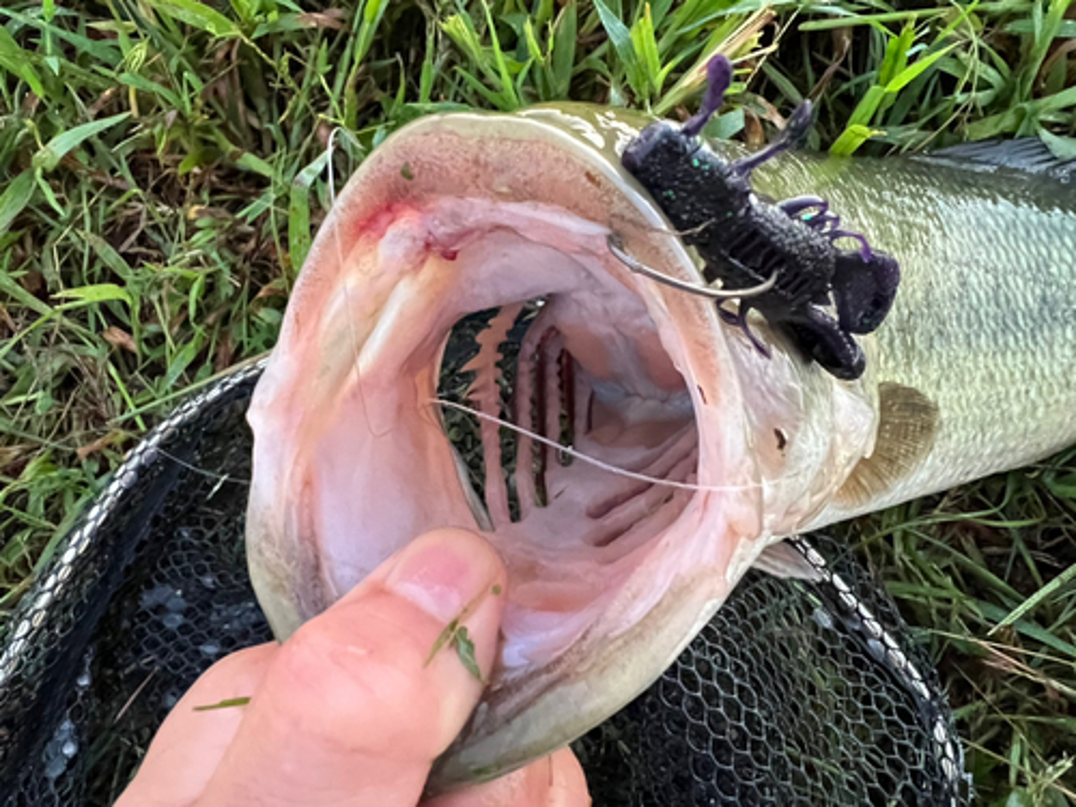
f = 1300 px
Depth estimate for the black soft plastic lure, please. Report lengths in centimetres.
Answer: About 22.2 cm from the camera.
Tell me the distance from the viewpoint to pixel (556, 319). Report lengths in centimetres.
Answer: The depth is 32.1 cm.
distance camera pixel (446, 274)
Report lengths in centimetres.
Answer: Depth: 26.8 cm.
For this image, is the camera closer to pixel (403, 691) or not, when compared with pixel (554, 560)? (yes/no)
Answer: yes
Now find how far pixel (446, 274) is from the black soft plastic lure seen at (765, 237). Report lengths in centimetres.
Answer: Estimated: 7.4 cm.
